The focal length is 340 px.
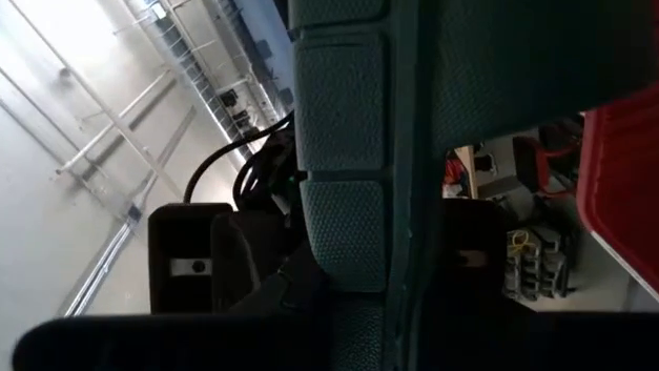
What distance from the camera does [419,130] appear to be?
0.068m

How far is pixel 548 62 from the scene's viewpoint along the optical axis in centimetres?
6.2

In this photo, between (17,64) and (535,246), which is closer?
(17,64)

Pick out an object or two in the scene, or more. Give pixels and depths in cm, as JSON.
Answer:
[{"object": "red bin", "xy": [627, 185], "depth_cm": 43.7}]

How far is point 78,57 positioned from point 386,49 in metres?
3.250

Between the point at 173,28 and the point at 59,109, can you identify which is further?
the point at 173,28

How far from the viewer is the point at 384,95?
7.0cm

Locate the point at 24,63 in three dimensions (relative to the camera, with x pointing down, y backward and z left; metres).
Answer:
(-0.795, -2.209, 1.987)

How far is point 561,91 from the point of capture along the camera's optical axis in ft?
0.206

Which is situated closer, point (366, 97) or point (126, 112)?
point (366, 97)

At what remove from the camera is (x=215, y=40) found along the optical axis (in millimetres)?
3915

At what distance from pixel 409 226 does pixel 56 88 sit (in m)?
3.067

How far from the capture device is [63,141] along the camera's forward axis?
230.6cm

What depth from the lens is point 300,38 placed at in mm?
69

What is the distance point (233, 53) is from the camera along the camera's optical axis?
4069 mm

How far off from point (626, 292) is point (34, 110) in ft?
13.544

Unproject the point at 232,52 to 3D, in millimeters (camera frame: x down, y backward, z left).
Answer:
(-1594, -4066, 1156)

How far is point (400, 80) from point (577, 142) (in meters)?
2.662
